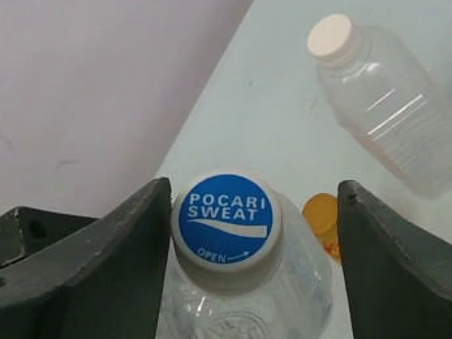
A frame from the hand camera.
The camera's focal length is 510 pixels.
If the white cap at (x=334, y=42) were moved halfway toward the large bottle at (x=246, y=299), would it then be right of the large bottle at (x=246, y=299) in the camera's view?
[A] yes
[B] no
A
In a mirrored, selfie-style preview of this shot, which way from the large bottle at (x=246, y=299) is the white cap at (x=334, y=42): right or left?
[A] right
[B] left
B
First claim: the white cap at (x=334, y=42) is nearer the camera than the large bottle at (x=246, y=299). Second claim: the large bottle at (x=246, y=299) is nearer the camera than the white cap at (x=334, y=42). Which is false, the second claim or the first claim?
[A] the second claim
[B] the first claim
B
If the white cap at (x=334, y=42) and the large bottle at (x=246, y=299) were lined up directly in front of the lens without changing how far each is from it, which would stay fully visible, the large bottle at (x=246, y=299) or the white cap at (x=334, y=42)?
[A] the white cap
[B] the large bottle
B
